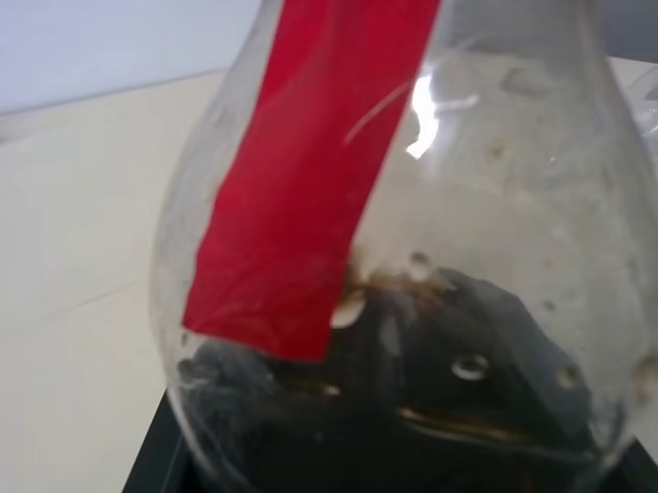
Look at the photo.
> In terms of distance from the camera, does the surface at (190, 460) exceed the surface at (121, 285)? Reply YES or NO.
NO.
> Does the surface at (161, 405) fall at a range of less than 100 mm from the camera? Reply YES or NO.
YES.
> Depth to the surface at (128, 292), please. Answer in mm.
Approximately 202 mm.
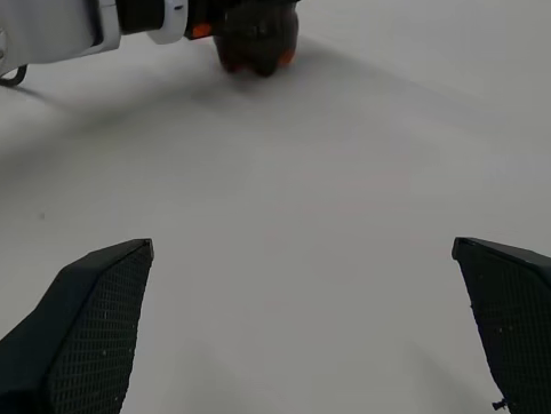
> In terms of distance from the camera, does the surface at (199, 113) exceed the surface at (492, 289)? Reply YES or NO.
YES.
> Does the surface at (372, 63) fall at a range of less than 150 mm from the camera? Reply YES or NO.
NO.
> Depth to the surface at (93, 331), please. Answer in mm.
Approximately 69 mm.
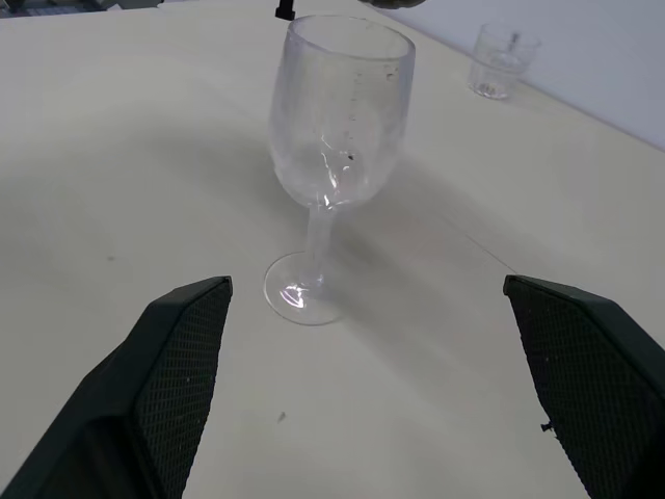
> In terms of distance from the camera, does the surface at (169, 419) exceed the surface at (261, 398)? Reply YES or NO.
NO.
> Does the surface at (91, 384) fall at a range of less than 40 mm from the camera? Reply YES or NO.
NO.
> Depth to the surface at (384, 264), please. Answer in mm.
Approximately 321 mm.
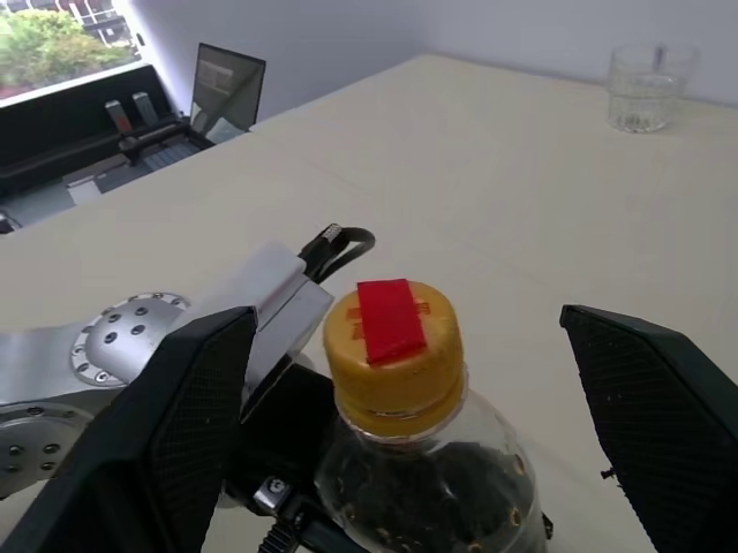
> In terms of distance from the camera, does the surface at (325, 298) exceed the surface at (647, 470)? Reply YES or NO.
YES.
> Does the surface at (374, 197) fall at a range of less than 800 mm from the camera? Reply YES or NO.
YES.
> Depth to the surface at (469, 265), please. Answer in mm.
Approximately 384 mm.
